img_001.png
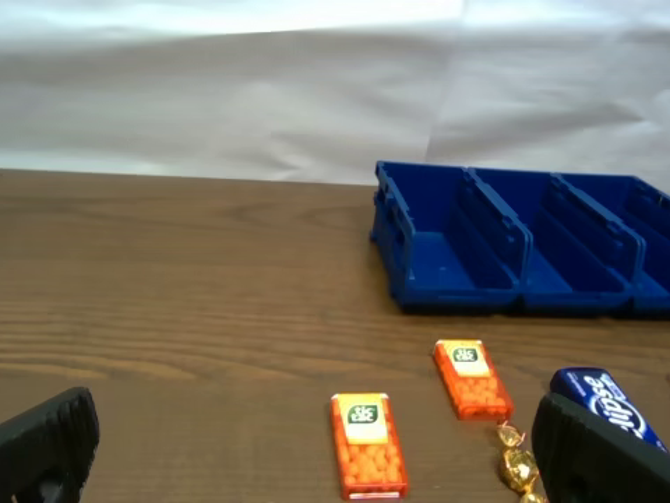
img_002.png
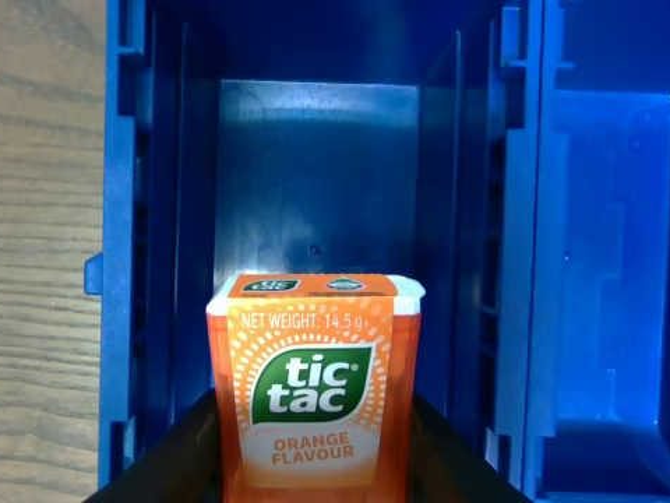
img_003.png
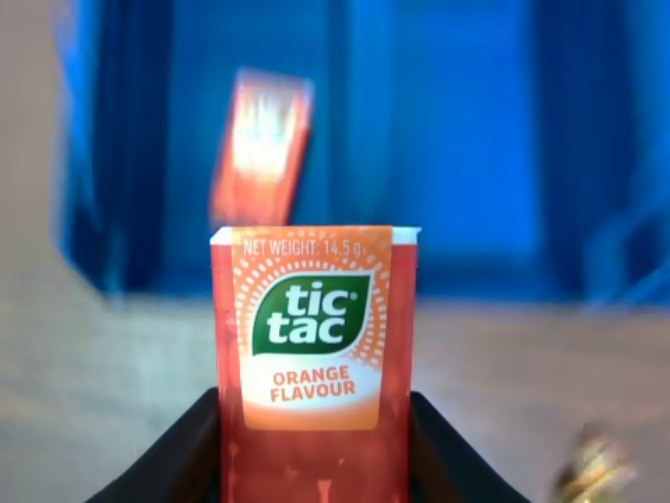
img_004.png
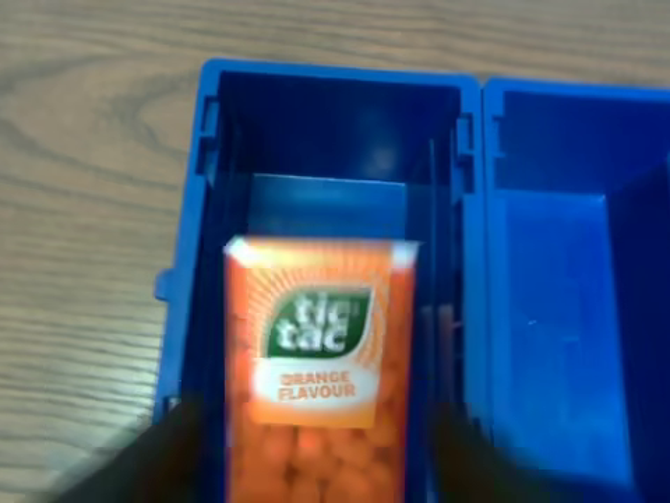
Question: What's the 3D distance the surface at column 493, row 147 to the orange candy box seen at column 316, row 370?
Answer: 10.9 cm

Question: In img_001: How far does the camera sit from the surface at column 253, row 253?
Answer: 45.8 cm

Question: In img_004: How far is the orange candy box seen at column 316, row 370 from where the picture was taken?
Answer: 8.3 cm

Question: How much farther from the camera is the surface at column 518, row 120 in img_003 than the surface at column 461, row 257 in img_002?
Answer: 10.5 cm

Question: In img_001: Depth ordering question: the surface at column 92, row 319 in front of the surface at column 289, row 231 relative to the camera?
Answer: yes

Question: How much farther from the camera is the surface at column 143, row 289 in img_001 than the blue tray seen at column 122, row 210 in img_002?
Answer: 28.7 cm

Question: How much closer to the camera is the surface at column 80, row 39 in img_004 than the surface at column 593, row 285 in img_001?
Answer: 17.4 cm

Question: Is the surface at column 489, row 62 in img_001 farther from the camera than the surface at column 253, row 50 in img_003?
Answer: yes

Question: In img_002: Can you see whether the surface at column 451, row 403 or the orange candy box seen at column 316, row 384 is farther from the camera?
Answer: the surface at column 451, row 403

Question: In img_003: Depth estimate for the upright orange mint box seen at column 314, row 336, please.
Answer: 7.0 cm

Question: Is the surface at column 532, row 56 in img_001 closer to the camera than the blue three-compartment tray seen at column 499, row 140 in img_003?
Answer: no

